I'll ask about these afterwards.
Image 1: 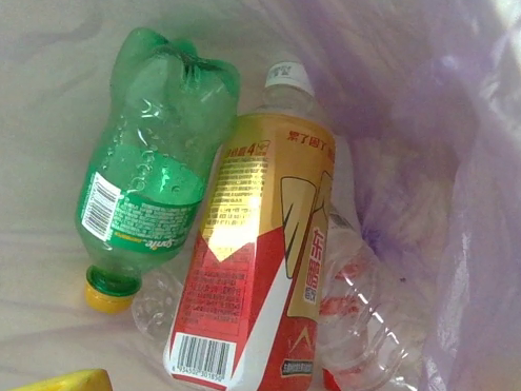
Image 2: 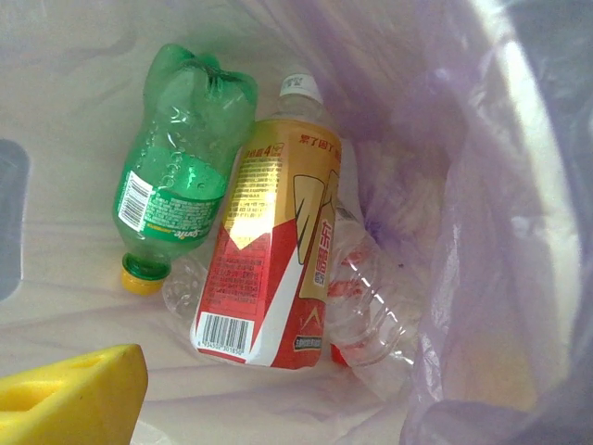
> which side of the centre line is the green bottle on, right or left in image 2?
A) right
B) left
B) left
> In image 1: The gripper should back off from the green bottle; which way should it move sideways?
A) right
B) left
A) right
